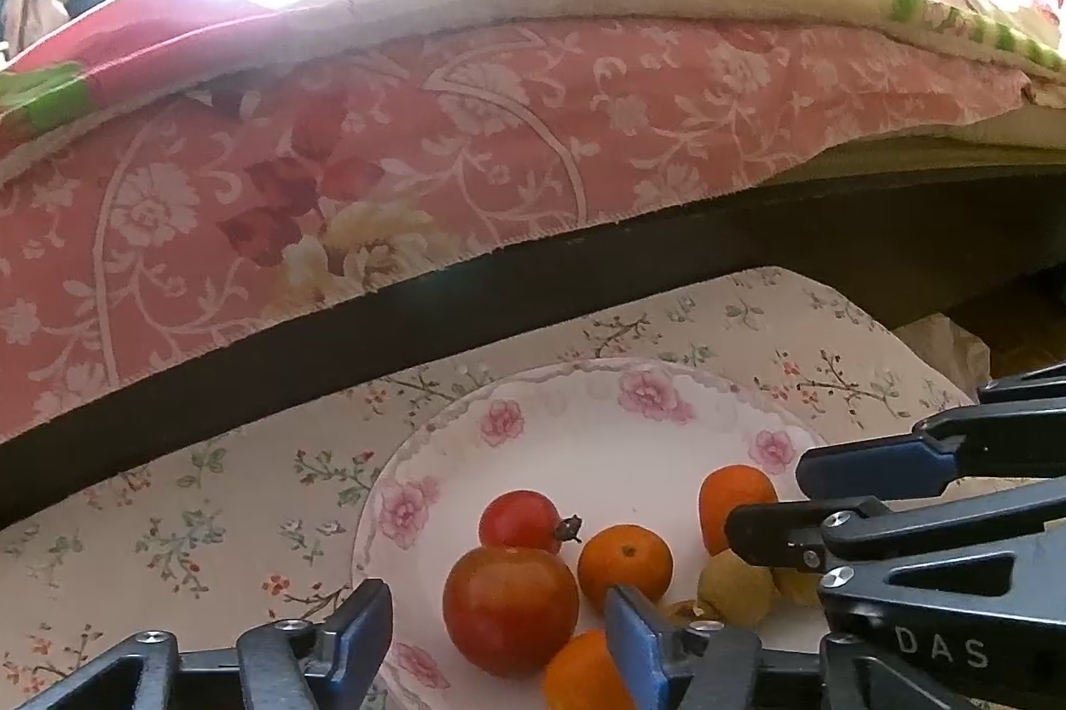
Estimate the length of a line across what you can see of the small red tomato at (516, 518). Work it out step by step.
True size ≈ 3.4 cm
Opposite edges: (482, 515), (579, 525)
Apparent size = √((579 - 482)² + (525 - 515)²) = 98 px
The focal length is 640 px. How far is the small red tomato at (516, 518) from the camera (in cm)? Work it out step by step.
Depth = focal length · true size / apparent size = 640 · 3.4 / 98 = 22.2 cm
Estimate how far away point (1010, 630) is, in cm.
7.0
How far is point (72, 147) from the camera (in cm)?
22.2
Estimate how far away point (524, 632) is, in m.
0.184
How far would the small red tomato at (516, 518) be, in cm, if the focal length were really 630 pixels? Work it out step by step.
Depth = focal length · true size / apparent size = 630 · 3.4 / 98 = 21.9 cm
